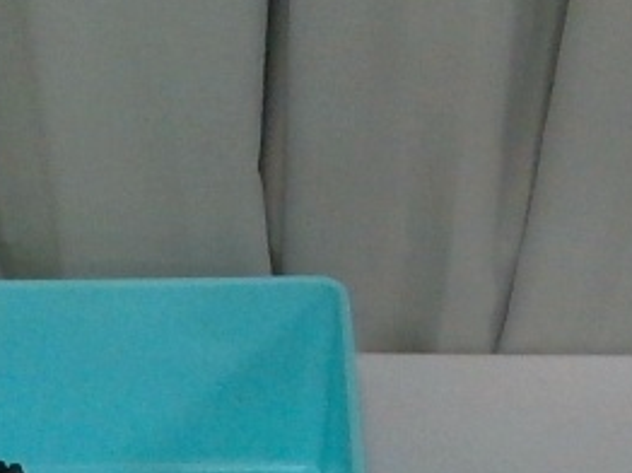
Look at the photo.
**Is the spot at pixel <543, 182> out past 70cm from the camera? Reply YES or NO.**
NO

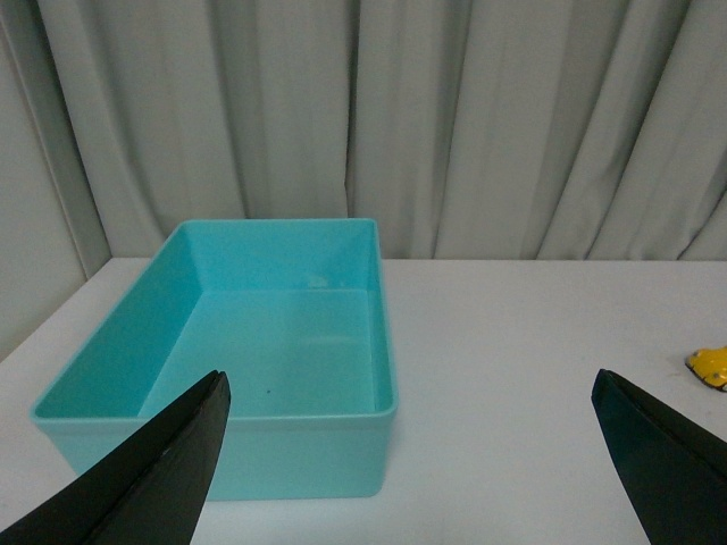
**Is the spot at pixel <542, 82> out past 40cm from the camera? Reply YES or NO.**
YES

